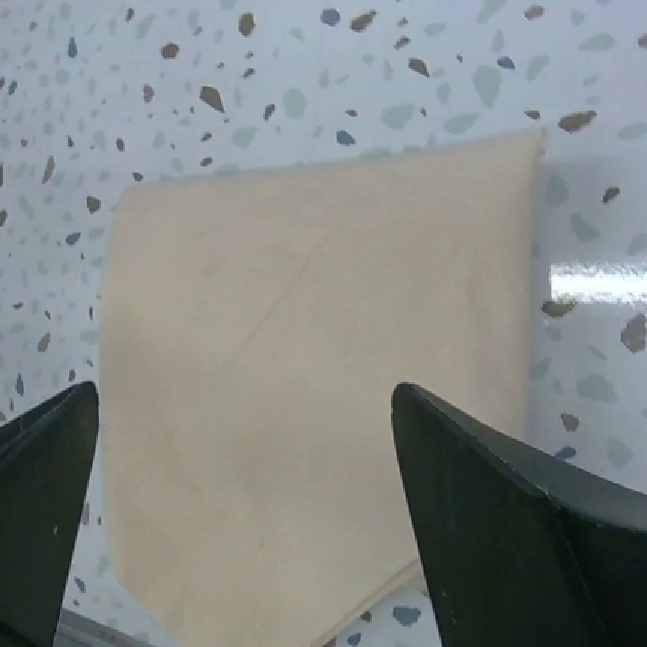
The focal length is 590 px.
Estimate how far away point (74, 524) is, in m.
0.13
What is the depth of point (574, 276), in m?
0.33
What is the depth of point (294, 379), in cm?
35.0
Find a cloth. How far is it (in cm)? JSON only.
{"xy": [273, 301], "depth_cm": 35.8}
